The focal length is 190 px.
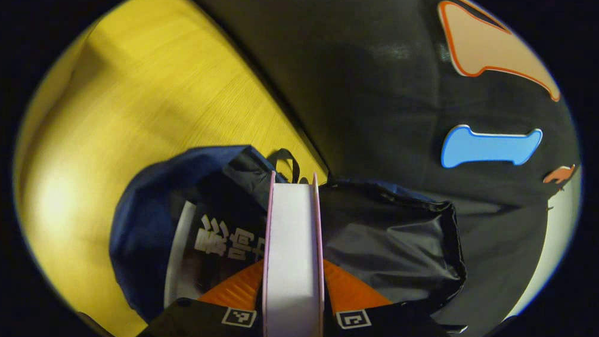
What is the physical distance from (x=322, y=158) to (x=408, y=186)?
0.249 m

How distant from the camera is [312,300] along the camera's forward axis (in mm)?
89

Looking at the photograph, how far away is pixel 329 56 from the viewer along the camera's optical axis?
0.213m

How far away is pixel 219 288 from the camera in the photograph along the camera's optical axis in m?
0.086

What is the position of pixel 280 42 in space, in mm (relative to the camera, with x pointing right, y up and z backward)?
(-26, 202, -213)

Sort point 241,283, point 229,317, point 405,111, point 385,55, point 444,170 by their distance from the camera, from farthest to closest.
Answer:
point 444,170 > point 405,111 > point 385,55 > point 241,283 > point 229,317

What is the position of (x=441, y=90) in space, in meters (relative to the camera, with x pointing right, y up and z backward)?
(0.193, 0.125, -0.185)

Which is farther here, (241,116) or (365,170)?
(365,170)

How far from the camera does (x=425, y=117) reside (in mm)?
243

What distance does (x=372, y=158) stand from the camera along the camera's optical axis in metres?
0.392

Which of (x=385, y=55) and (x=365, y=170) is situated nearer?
(x=385, y=55)

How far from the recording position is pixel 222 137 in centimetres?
26.5

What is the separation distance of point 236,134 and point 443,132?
1.128 feet

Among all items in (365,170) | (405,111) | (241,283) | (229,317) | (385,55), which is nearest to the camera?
(229,317)

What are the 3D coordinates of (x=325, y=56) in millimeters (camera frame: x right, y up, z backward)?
(34, 171, -215)

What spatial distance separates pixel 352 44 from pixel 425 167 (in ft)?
1.047

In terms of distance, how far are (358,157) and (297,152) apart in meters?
0.135

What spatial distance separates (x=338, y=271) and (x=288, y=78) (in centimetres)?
29.8

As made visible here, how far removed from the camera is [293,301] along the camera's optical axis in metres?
0.089

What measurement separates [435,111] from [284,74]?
0.797 ft

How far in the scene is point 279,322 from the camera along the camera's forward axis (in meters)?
0.076

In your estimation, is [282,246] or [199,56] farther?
[199,56]

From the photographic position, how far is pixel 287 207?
0.440 ft
